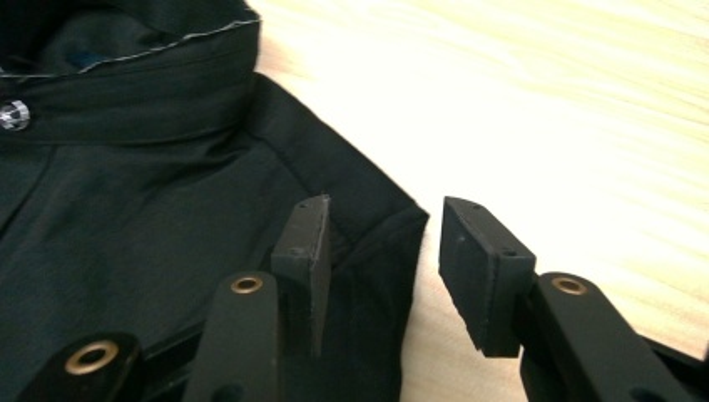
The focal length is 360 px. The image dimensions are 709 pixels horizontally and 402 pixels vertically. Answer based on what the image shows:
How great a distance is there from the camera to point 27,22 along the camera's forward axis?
0.593ft

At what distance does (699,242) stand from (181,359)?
178 millimetres

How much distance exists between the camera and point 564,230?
0.140m

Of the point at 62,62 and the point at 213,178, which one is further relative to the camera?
the point at 62,62

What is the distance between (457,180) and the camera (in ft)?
0.491

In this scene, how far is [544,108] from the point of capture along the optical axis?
16.5 cm

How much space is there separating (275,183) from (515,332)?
105mm

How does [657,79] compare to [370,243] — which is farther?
[657,79]

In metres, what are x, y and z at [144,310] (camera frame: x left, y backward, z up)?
(0.065, -0.112, -0.034)

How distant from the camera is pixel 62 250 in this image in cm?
12.4

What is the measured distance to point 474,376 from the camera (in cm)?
11.9

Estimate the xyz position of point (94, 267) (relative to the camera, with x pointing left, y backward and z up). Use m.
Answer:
(0.085, -0.118, -0.022)

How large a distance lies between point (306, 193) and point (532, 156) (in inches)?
3.80

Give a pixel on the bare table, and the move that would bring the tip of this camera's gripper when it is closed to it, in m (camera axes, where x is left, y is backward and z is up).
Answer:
(586, 101), offset (-0.098, -0.054, 0.052)

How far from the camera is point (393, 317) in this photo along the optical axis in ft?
0.414

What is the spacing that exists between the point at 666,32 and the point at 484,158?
128 millimetres

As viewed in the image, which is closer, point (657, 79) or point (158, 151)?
point (158, 151)

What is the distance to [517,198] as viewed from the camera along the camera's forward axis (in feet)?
0.478
